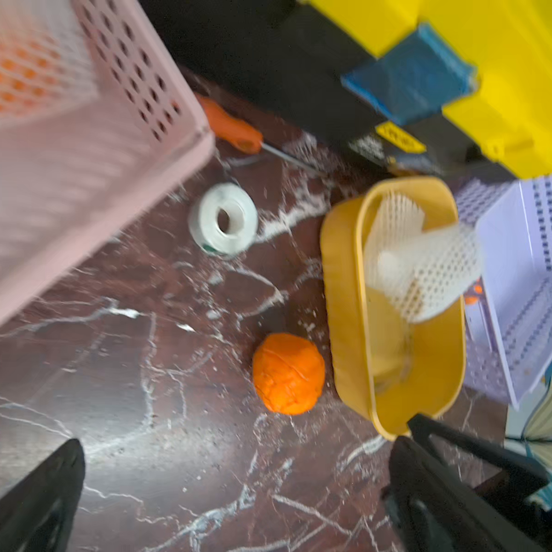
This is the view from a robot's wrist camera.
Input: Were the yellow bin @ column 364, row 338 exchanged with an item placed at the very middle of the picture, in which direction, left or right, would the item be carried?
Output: Right.
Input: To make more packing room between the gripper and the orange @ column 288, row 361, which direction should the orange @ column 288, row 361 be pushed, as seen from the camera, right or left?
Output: Right.
